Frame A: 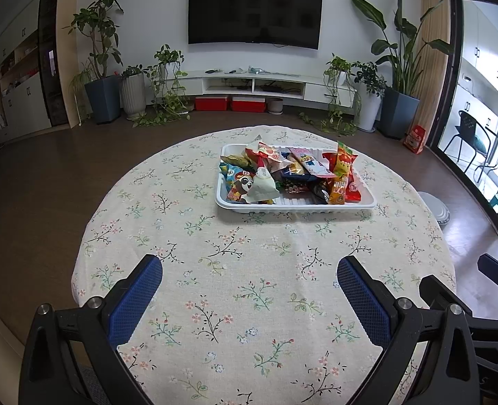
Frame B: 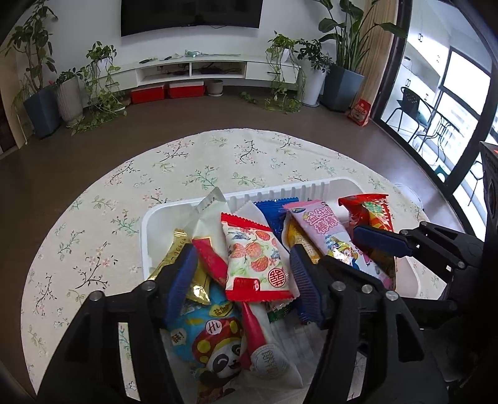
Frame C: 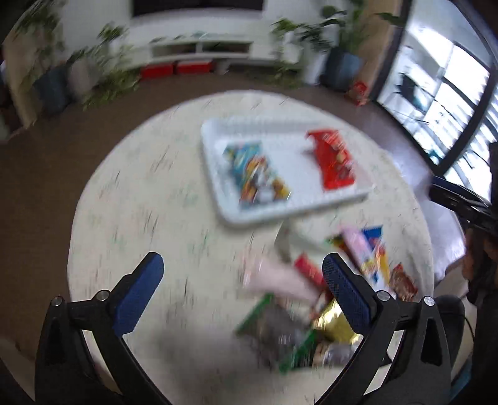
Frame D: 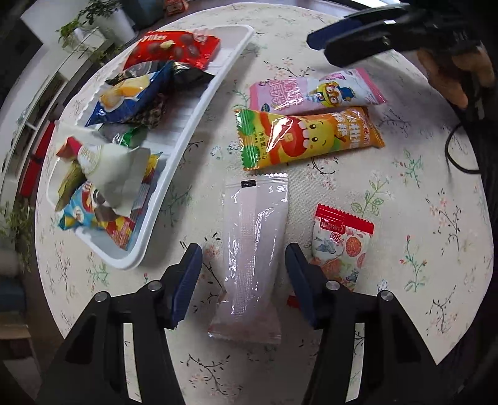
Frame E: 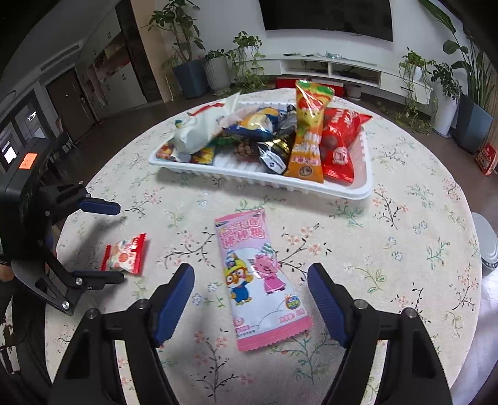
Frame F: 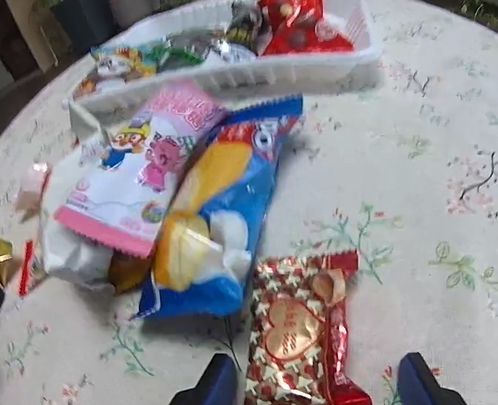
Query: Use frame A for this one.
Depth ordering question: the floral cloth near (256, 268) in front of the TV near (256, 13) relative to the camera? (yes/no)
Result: yes
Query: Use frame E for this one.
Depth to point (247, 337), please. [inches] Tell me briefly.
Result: Roughly 4 inches.
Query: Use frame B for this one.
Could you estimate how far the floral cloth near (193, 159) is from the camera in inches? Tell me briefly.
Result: About 11 inches from the camera.
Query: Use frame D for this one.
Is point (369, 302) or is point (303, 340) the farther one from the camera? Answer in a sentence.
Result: That would be point (303, 340).
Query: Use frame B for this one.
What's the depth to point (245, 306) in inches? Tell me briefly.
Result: Maybe 4 inches.
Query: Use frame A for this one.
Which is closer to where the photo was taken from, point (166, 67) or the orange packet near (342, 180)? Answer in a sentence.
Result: It looks like the orange packet near (342, 180) is nearer.
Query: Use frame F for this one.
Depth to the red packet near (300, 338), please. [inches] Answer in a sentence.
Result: The depth is 4 inches.
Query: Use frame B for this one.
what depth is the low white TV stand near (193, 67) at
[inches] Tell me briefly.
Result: Approximately 57 inches.
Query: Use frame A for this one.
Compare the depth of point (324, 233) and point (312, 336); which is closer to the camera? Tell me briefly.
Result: Point (312, 336), by the look of it.
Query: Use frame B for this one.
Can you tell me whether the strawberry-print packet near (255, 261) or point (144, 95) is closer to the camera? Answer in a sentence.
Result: It's the strawberry-print packet near (255, 261).
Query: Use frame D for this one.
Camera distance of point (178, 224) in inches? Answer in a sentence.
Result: Point (178, 224) sits about 5 inches away.
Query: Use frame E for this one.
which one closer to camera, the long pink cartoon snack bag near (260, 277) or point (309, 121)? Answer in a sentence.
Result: The long pink cartoon snack bag near (260, 277) is closest.
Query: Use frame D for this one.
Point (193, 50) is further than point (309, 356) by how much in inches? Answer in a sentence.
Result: Point (193, 50) is 2 inches farther back.
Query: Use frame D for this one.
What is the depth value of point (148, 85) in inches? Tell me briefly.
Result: Somewhere near 5 inches.
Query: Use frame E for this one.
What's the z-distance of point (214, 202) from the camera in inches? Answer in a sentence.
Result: I'd estimate 8 inches.
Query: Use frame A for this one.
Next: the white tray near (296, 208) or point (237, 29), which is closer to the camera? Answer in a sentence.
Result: Pretty sure it's the white tray near (296, 208).
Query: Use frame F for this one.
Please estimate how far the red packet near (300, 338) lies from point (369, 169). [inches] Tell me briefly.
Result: Approximately 4 inches.
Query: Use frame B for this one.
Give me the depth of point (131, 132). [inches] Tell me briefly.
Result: Approximately 46 inches.
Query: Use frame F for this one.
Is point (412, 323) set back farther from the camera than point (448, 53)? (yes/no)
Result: no
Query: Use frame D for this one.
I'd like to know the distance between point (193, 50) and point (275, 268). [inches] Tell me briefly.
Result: Close to 9 inches.
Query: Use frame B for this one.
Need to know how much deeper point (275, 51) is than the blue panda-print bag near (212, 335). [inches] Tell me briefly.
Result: 49 inches more distance.
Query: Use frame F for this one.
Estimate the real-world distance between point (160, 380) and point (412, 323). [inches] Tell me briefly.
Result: Just about 4 inches.
